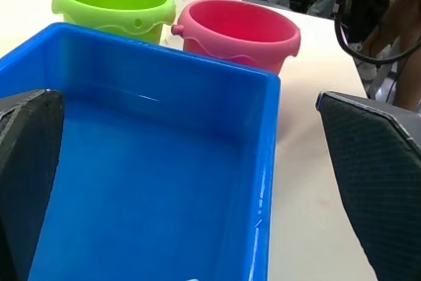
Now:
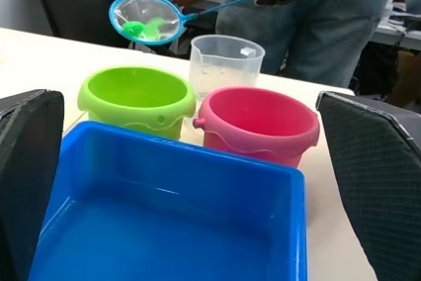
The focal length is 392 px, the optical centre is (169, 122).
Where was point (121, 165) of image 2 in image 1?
[96, 70]
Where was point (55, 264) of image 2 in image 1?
hidden
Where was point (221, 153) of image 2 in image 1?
[201, 57]
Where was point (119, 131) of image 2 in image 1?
[94, 32]
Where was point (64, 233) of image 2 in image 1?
hidden
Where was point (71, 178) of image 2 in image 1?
[44, 80]
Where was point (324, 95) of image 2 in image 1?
on the gripper
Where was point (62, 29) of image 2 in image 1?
out of view
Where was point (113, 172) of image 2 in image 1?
[88, 77]
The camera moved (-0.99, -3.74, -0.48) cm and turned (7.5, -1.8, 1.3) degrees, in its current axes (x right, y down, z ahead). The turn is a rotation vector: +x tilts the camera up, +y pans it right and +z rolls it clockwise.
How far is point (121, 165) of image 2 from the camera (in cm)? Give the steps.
Match in image 1: (96, 70)
Lens distortion: small
Without the rotation = (96, 70) rotated by (-7.5, 1.8, -1.3) degrees = (109, 123)
Parallax in y = 123 − 165 = -42 px
Pixels from centre = 123 − 122 = 1 px
Depth = (focal length × move down − pixels from centre × move ahead) / parallax = (392 × (-3.74) − 1 × (-0.48)) / (-42) = (-1466.08 − (-0.48)) / (-42) = -1465.6 / (-42) = 34.9 cm
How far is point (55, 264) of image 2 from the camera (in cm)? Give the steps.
Match in image 1: hidden, so can't triangulate
Estimated depth ≈ 28.5 cm
